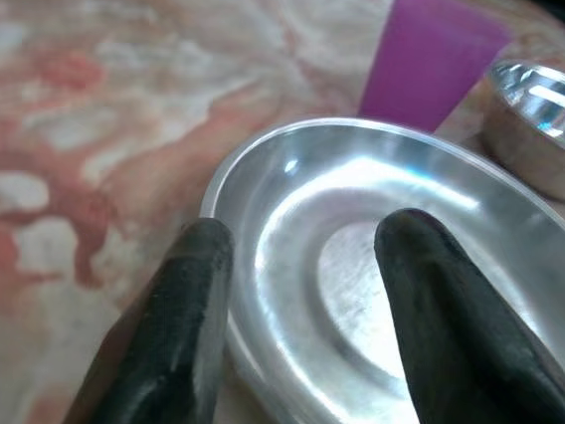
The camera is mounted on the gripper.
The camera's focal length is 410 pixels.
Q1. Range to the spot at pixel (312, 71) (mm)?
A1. 334 mm

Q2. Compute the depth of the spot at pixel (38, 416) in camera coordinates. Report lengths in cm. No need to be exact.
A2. 12 cm

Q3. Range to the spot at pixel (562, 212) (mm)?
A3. 284 mm

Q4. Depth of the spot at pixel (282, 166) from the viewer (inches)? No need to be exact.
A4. 8 in

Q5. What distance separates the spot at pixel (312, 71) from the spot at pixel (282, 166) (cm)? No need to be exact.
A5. 16 cm

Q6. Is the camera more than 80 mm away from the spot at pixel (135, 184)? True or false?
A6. True

